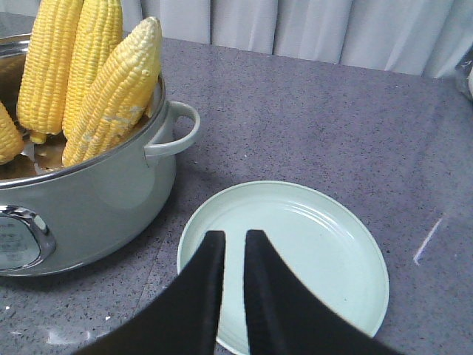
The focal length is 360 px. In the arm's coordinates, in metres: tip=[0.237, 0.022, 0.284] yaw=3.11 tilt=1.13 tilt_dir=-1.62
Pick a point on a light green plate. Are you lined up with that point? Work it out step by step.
Light green plate: at (324, 243)
Where the gripper would land if it went straight down: (237, 256)
Error right in the picture ~ 0.104 m
Error up in the picture ~ 0.145 m
Picture right, in the arm's axes = (cos(yaw), sin(yaw)) = (cos(3.11), sin(3.11)) = (-1.000, 0.032)
Picture up, in the arm's axes = (-sin(yaw), cos(yaw)) = (-0.032, -1.000)
Move = error right * picture right + error up * picture up = 0.104 * (-1.000, 0.032) + 0.145 * (-0.032, -1.000) = (-0.109, -0.142) m
Goal = tip + move = (0.237, 0.022) + (-0.109, -0.142) = (0.128, -0.120) m
Distance to move = sqrt((-0.109)**2 + (-0.142)**2) = 0.179 m
Lined up (within 0.02 m)? 0.179 >= 0.02, so no
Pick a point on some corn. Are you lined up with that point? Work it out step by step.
Corn: at (117, 97)
Where the gripper would land if it went straight down: (237, 256)
Error right in the picture ~ -0.092 m
Error up in the picture ~ 0.177 m
Picture right, in the arm's axes = (cos(yaw), sin(yaw)) = (cos(3.11), sin(3.11)) = (-1.000, 0.032)
Picture up, in the arm's axes = (-sin(yaw), cos(yaw)) = (-0.032, -1.000)
Move = error right * picture right + error up * picture up = -0.092 * (-1.000, 0.032) + 0.177 * (-0.032, -1.000) = (0.086, -0.180) m
Goal = tip + move = (0.237, 0.022) + (0.086, -0.180) = (0.323, -0.158) m
Distance to move = sqrt(0.086**2 + (-0.180)**2) = 0.199 m
Lined up (within 0.02 m)? 0.199 >= 0.02, so no
